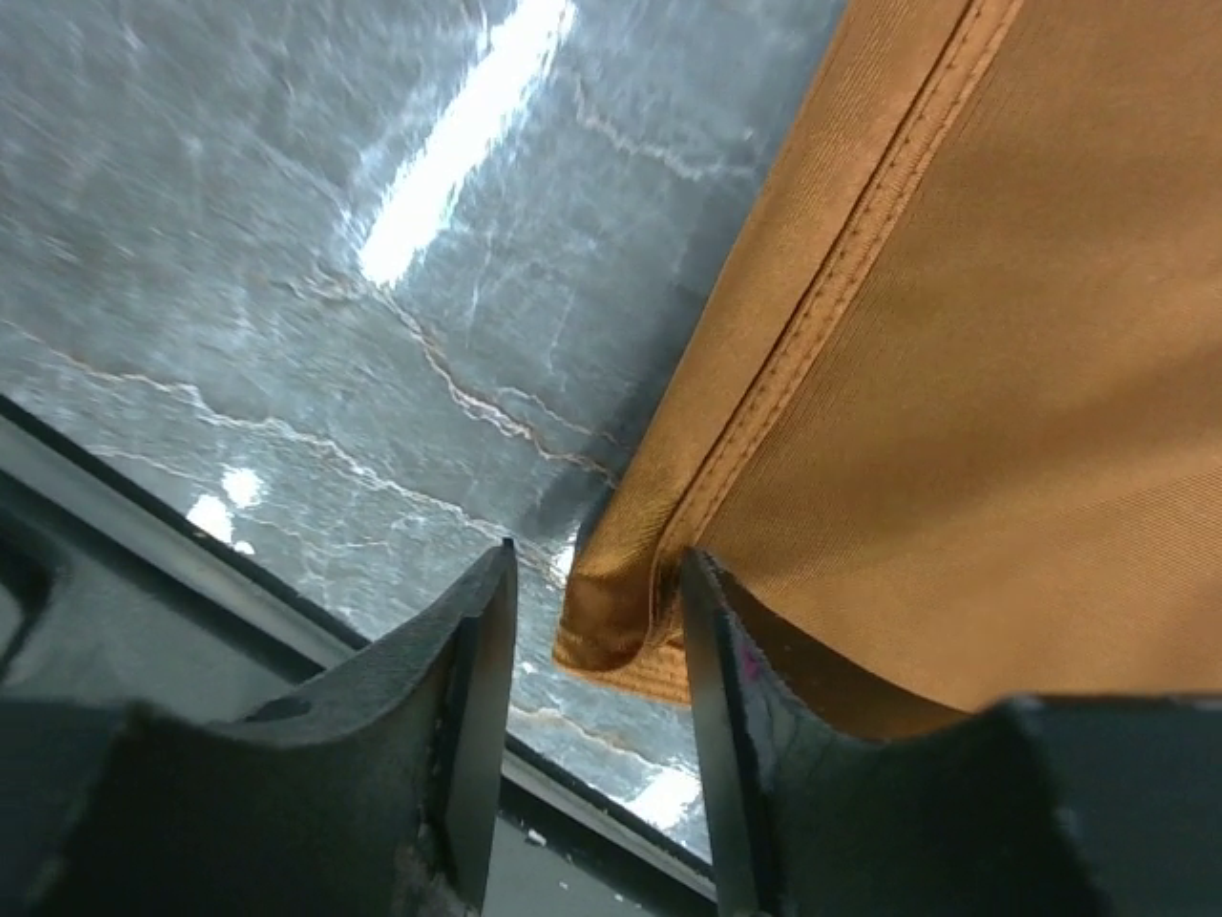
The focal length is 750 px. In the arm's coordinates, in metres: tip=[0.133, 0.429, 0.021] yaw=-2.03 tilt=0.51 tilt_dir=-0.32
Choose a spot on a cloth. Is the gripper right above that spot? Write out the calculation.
Cloth: at (936, 428)
Going straight down, the gripper lands at: (598, 561)
Offset right in the image ≈ 0.063 m
Offset up in the image ≈ 0.028 m
Image right, in the arm's axes = (cos(yaw), sin(yaw)) = (cos(-2.03), sin(-2.03)) = (-0.443, -0.896)
Image up, in the arm's axes = (-sin(yaw), cos(yaw)) = (0.896, -0.443)
Move = offset right × image right + offset up × image up = 0.063 × (-0.443, -0.896) + 0.028 × (0.896, -0.443) = (-0.003, -0.069) m
Goal = tip + move = (0.133, 0.429) + (-0.003, -0.069) = (0.130, 0.360) m
Distance to move = √((-0.003)² + (-0.069)²) = 0.069 m
Lined up (within 0.02 m)? 0.069 ≥ 0.02, so no
